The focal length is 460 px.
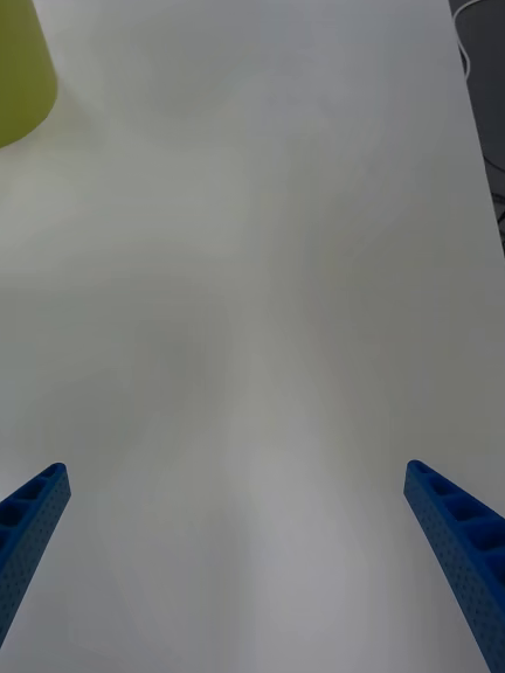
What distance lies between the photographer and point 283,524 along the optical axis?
1.090 feet

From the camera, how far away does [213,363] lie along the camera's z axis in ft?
1.225

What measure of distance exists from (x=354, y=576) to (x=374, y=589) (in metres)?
0.015

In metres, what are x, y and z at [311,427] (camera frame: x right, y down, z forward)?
(0.046, 0.070, 0.356)

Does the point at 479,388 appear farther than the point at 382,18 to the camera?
No

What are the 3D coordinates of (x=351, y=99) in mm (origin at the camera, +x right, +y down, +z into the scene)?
(100, -241, 472)

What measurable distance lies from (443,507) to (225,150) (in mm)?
403

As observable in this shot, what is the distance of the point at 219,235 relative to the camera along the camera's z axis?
16.41 inches

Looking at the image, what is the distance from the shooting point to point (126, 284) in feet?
1.308

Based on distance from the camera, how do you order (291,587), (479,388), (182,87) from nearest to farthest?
(291,587) < (479,388) < (182,87)

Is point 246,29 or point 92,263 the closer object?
point 92,263

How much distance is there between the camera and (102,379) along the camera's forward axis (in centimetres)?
37.0

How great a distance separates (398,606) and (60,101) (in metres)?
0.549

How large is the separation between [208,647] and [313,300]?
0.887 ft

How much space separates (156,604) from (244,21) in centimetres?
57.4

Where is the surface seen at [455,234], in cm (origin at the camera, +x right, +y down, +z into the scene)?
(18.2, -9.2, 41.8)

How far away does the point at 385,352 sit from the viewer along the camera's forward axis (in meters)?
0.377

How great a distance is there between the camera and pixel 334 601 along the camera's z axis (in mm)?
313

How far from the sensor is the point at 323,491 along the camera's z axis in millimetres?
339

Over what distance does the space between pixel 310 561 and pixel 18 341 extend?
0.292 m

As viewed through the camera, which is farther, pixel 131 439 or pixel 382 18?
pixel 382 18

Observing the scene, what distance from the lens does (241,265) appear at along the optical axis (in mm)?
406

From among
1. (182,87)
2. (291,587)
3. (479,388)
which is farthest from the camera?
(182,87)
